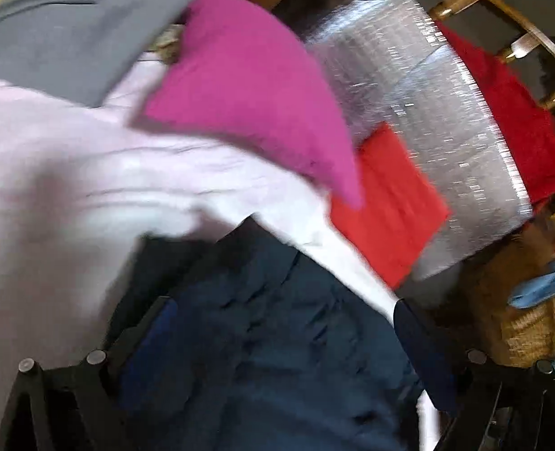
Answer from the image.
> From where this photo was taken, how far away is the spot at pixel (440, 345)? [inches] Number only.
2.9
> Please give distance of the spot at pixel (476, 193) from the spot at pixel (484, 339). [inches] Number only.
19.8
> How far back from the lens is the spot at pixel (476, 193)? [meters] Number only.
0.792
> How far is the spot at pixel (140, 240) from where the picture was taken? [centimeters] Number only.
25.7
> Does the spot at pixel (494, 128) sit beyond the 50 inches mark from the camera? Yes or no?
No.
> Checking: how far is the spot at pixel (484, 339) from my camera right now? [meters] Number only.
0.637
